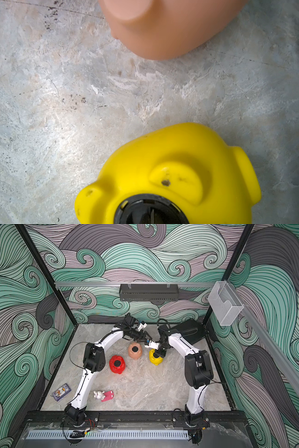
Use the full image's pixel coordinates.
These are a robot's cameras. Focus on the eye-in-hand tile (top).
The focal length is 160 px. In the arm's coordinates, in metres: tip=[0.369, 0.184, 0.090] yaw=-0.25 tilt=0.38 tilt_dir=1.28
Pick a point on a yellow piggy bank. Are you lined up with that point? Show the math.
Yellow piggy bank: pixel (174, 151)
Going straight down, the gripper lands at: (147, 170)
Error right in the picture ≈ 0.015 m
Error up in the picture ≈ 0.040 m
Picture right, in the arm's axes = (cos(yaw), sin(yaw)) = (cos(-0.25), sin(-0.25)) = (0.969, -0.247)
Picture up, in the arm's axes = (-sin(yaw), cos(yaw)) = (0.247, 0.969)
Move = error right * picture right + error up * picture up = 0.015 * (0.969, -0.247) + 0.040 * (0.247, 0.969) = (0.024, 0.035) m
Target = tip + move = (0.369, 0.184) + (0.024, 0.035) = (0.393, 0.219) m
Distance to move = sqrt(0.024^2 + 0.035^2) = 0.042 m
Lined up (within 0.02 m)? 0.042 >= 0.02, so no
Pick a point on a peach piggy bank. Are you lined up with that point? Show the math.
Peach piggy bank: pixel (167, 27)
Going straight down, the gripper lands at: (147, 170)
Error right in the picture ≈ 0.011 m
Error up in the picture ≈ 0.111 m
Picture right, in the arm's axes = (cos(yaw), sin(yaw)) = (cos(-0.25), sin(-0.25)) = (0.969, -0.247)
Picture up, in the arm's axes = (-sin(yaw), cos(yaw)) = (0.247, 0.969)
Move = error right * picture right + error up * picture up = 0.011 * (0.969, -0.247) + 0.111 * (0.247, 0.969) = (0.038, 0.105) m
Target = tip + move = (0.369, 0.184) + (0.038, 0.105) = (0.407, 0.289) m
Distance to move = sqrt(0.038^2 + 0.105^2) = 0.112 m
Lined up (within 0.02 m)? 0.112 >= 0.02, so no
